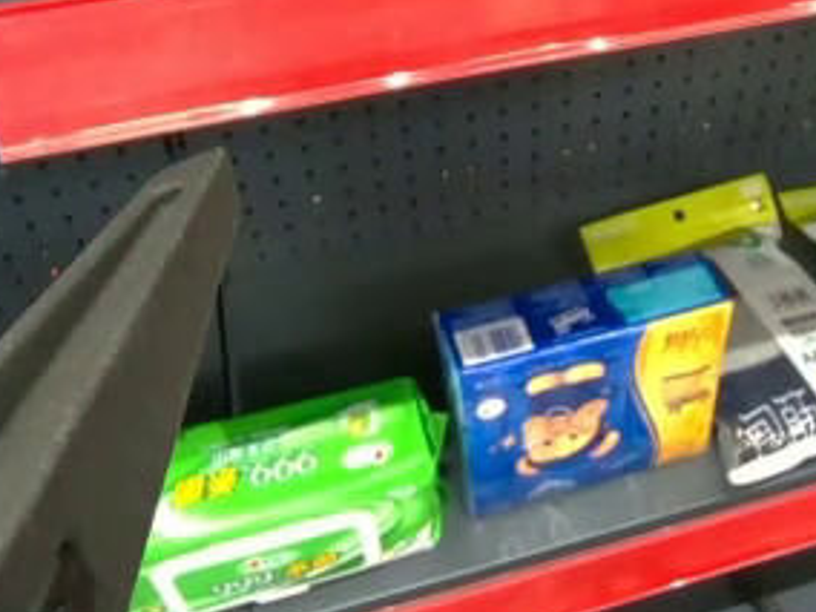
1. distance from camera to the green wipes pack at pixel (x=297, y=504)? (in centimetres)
48.5
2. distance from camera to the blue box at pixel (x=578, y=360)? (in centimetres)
50.7
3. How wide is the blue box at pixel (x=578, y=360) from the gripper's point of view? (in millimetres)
155
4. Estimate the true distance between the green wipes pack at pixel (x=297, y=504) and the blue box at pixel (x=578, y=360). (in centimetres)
16.3
